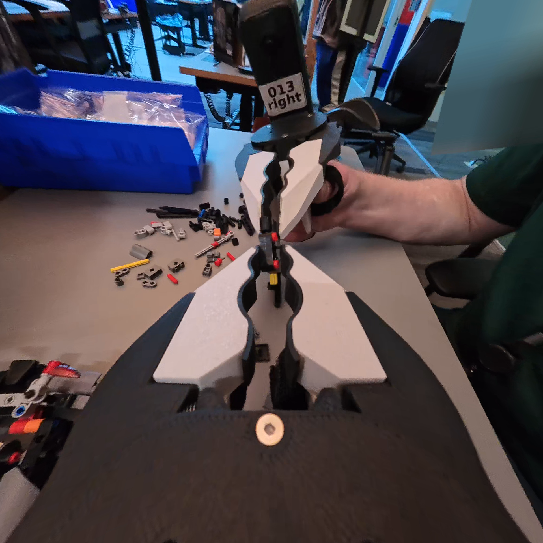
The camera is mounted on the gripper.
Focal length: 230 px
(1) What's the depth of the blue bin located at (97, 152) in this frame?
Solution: 30.4 centimeters.
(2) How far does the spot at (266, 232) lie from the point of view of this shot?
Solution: 14.1 centimeters.
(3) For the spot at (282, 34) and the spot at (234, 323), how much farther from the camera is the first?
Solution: 9.0 centimeters.
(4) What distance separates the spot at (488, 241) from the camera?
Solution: 34.9 centimeters.
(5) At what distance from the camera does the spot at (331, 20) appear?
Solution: 144.4 centimeters.
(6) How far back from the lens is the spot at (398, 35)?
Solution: 361.9 centimeters.
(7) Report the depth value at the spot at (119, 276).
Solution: 25.4 centimeters.
